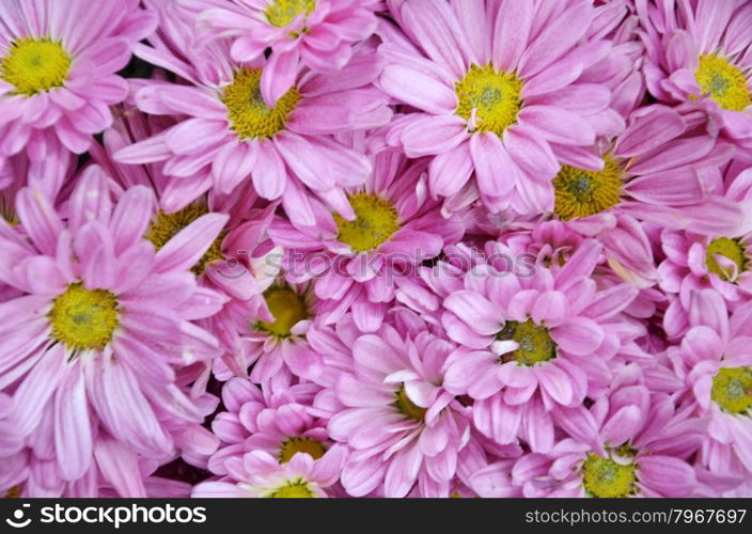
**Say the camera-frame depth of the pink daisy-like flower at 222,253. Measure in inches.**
10.8

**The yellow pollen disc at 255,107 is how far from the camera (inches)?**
10.7

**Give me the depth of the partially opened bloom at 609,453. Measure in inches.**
10.8

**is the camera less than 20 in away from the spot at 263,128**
Yes

